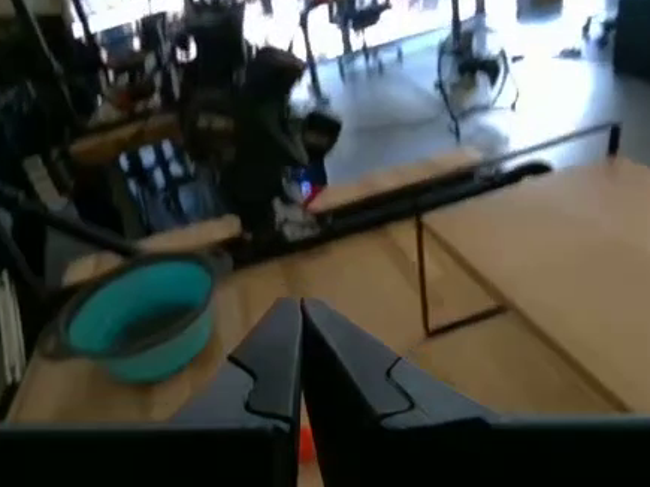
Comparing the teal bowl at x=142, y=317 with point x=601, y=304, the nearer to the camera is point x=601, y=304.
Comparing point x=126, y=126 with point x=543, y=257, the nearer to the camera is point x=543, y=257.
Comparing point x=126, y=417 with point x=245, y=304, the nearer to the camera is point x=126, y=417.
